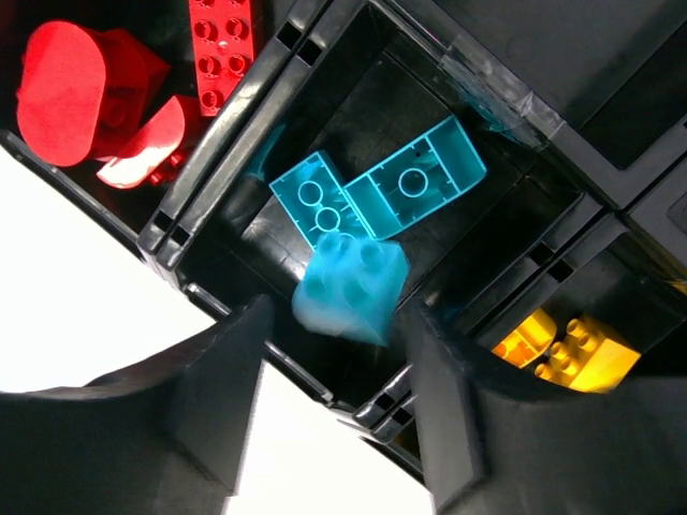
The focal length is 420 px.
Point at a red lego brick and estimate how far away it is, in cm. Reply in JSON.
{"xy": [158, 150], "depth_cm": 21.3}
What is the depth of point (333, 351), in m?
0.246
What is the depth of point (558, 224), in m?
0.152
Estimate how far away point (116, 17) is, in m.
0.224
